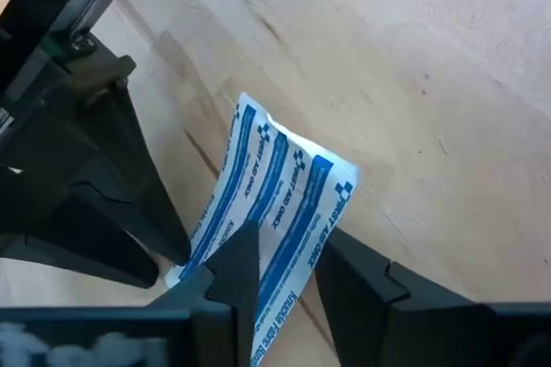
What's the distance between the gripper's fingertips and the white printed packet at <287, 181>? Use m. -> 0.020 metres.
